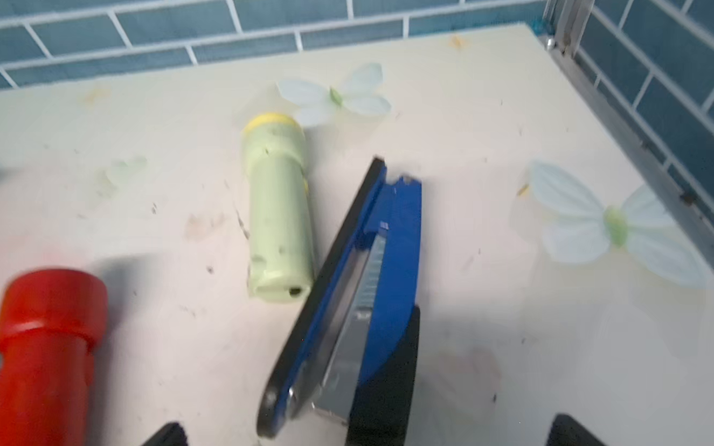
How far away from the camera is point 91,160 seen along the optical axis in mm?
315

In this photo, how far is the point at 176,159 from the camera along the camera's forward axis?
307 mm

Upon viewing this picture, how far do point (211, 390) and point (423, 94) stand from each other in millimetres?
283

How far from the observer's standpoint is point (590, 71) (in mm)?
412

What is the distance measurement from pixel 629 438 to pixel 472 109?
242 mm

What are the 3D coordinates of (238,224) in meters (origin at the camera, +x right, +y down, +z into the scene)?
(-0.083, 0.002, 0.258)

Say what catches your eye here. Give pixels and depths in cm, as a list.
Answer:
- blue-black stapler [355, 309]: 17.5 cm
- pale green flashlight [280, 210]: 21.4 cm

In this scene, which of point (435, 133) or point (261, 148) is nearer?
point (261, 148)

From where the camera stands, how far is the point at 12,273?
0.248 m

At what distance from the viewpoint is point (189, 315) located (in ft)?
0.711

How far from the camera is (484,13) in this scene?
40.0 cm

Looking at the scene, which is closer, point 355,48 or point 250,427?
point 250,427

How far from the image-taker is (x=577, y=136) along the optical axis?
29.2cm

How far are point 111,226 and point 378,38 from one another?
32.1 centimetres

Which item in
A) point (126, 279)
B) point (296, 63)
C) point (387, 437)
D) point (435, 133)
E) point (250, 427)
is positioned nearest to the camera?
point (387, 437)

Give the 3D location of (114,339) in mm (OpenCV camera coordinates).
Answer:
(-141, 63, 211)

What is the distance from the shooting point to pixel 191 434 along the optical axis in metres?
0.178

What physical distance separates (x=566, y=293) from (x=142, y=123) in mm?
371
